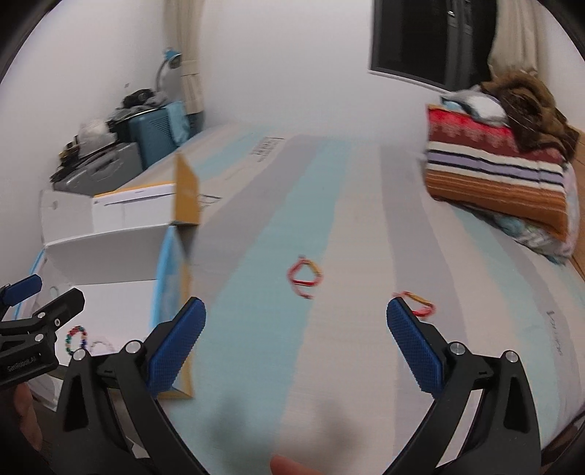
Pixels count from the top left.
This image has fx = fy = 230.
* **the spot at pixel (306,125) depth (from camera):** 111cm.
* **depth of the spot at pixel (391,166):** 89cm.
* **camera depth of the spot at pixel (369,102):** 97cm.
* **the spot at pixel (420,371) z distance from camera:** 7cm.
